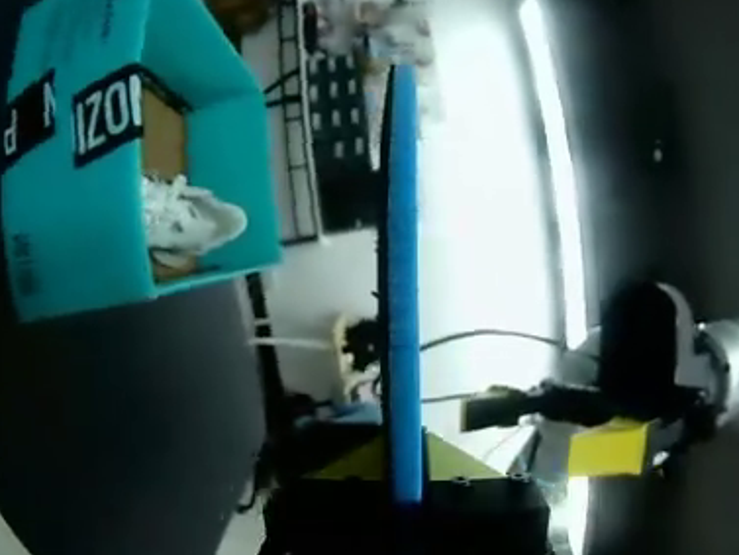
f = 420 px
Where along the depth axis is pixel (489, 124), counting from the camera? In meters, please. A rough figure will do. 3.04
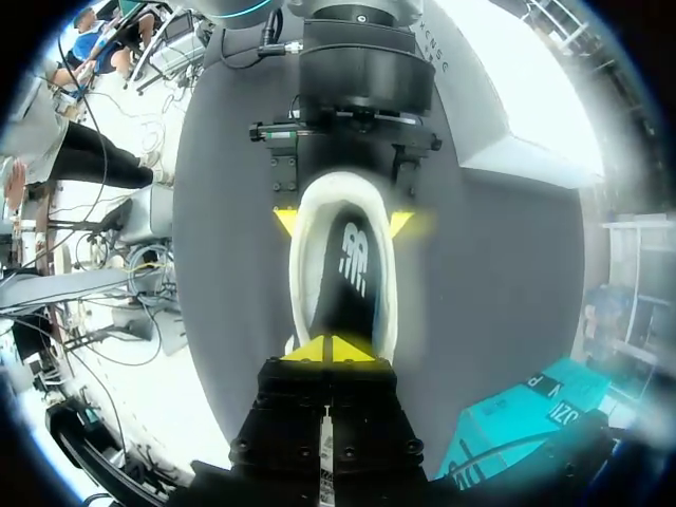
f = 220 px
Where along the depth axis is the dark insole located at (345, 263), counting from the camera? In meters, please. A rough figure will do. 0.20
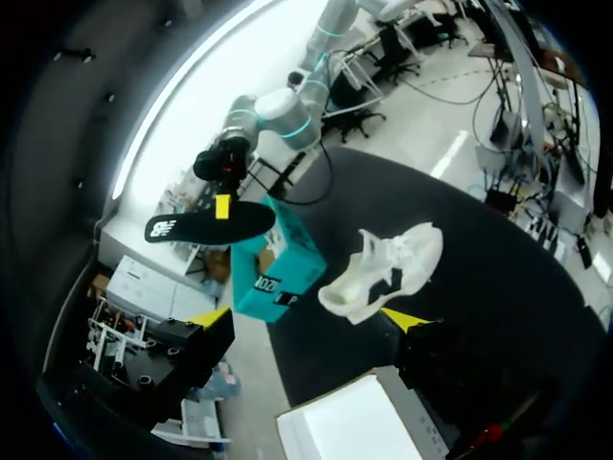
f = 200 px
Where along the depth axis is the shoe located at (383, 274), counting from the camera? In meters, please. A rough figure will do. 0.35
